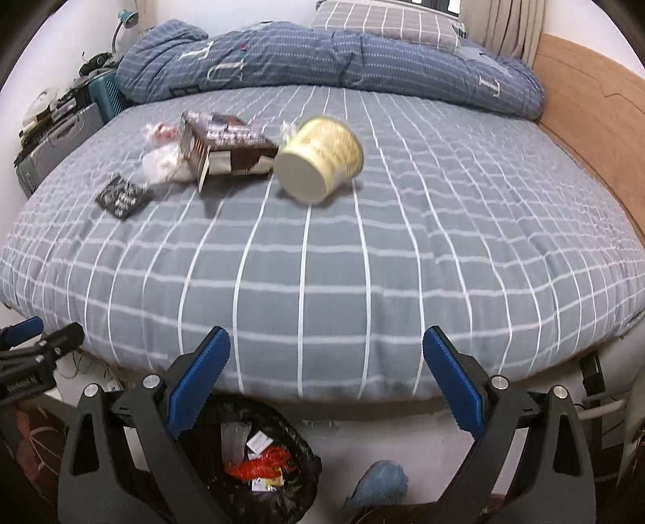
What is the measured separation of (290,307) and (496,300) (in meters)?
0.18

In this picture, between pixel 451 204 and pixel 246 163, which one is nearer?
pixel 246 163

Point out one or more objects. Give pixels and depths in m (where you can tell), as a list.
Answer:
- black-lined bin (258,460): 0.429 m
- brown snack box (226,145): 0.223 m
- blue duvet (323,61): 0.599 m
- wooden headboard (597,113)
- tipped yellow paper cup (321,159): 0.211 m
- black wrapper (123,198): 0.249 m

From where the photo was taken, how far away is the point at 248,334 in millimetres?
169

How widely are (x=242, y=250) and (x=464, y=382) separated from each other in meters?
0.18

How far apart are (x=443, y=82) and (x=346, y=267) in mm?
858

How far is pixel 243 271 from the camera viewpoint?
0.19 meters

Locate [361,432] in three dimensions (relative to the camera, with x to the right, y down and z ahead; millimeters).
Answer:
(86, 437, 530)

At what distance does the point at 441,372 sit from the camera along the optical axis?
89 millimetres

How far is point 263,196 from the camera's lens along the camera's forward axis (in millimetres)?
261

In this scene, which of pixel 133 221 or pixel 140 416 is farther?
pixel 133 221

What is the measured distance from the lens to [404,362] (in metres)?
0.17

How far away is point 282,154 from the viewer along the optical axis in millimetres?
217

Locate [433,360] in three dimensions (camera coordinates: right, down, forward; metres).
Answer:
(0.047, 0.044, 0.098)

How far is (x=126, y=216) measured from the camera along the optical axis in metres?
0.23

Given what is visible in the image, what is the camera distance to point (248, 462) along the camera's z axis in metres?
0.42

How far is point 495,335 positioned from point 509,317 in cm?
2.6

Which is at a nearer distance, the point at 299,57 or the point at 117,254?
the point at 117,254
